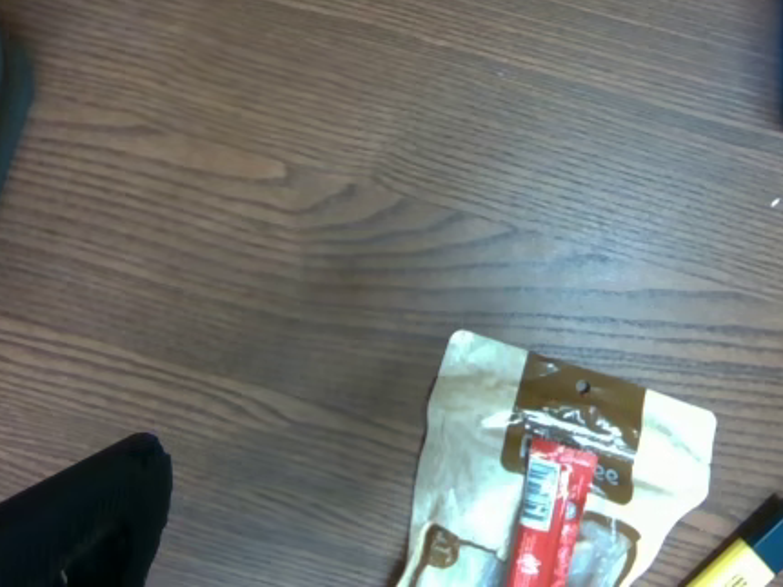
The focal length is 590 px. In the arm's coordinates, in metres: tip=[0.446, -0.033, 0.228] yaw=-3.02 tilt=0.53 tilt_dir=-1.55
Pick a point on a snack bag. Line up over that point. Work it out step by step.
Snack bag: pixel (513, 397)
Where the gripper would land: (452, 352)
Offset right in the image ≈ 0.033 m
Offset up in the image ≈ -0.023 m
Image right, in the arm's axes = (cos(yaw), sin(yaw)) = (cos(-3.02), sin(-3.02)) = (-0.993, -0.121)
Image up, in the arm's axes = (-sin(yaw), cos(yaw)) = (0.121, -0.993)
Move = offset right · image right + offset up · image up = 0.033 · (-0.993, -0.121) + (-0.023) · (0.121, -0.993) = (-0.036, 0.019) m
New position = tip + move = (0.446, -0.033) + (-0.036, 0.019) = (0.410, -0.014) m
Length of the move = √((-0.036)² + 0.019²) = 0.041 m
Lined up already (within 0.02 m)? 0.041 ≥ 0.02, so no
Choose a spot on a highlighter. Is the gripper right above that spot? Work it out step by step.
Highlighter: pixel (758, 553)
Where the gripper would land: (452, 352)
Offset right in the image ≈ 0.164 m
Offset up in the image ≈ -0.106 m
Image right, in the arm's axes = (cos(yaw), sin(yaw)) = (cos(-3.02), sin(-3.02)) = (-0.993, -0.121)
Image up, in the arm's axes = (-sin(yaw), cos(yaw)) = (0.121, -0.993)
Move = offset right · image right + offset up · image up = 0.164 · (-0.993, -0.121) + (-0.106) · (0.121, -0.993) = (-0.176, 0.085) m
New position = tip + move = (0.446, -0.033) + (-0.176, 0.085) = (0.270, 0.052) m
Length of the move = √((-0.176)² + 0.085²) = 0.195 m
Lined up (within 0.02 m)? 0.195 ≥ 0.02, so no
